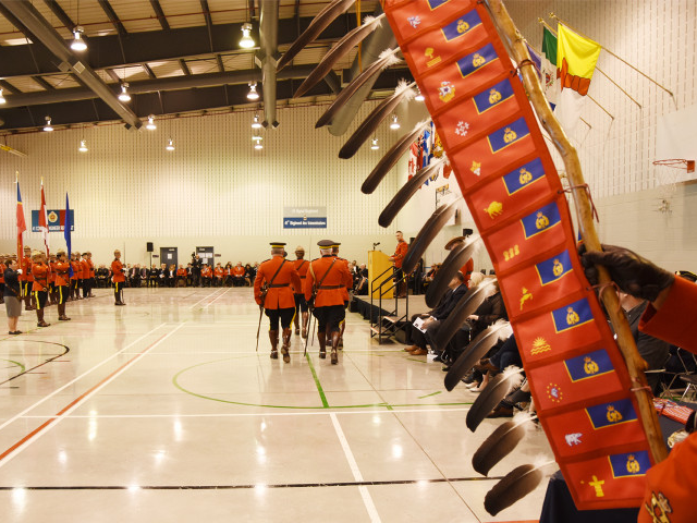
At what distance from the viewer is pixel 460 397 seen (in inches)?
235

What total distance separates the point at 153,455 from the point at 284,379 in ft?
9.11

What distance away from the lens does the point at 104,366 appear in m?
7.54

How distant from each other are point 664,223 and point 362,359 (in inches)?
211

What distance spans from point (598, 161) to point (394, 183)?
17548mm

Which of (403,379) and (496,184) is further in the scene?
(403,379)

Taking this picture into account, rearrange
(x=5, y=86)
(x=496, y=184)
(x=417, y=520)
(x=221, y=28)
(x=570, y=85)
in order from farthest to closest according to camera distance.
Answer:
(x=5, y=86), (x=221, y=28), (x=570, y=85), (x=417, y=520), (x=496, y=184)

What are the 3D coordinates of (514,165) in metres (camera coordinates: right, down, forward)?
(0.41, -0.24, 1.21)

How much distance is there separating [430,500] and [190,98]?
21.8m

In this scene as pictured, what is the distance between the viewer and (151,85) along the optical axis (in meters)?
18.4

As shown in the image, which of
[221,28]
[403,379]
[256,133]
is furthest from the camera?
[256,133]

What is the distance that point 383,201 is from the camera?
26.6m

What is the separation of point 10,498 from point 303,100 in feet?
79.8

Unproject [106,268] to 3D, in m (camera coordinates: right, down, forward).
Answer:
(-13.12, 0.38, 26.23)

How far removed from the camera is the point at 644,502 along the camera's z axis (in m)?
0.93

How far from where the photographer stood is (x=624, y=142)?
8.77m

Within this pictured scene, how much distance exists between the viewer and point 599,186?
31.2 feet

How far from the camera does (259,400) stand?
5.79 meters

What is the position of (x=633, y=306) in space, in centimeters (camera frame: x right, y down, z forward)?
(200, 32, 344)

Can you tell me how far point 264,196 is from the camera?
2665 centimetres

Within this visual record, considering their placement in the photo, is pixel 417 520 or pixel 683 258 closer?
pixel 417 520

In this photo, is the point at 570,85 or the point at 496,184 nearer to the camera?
the point at 496,184

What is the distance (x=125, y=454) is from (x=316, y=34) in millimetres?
4056
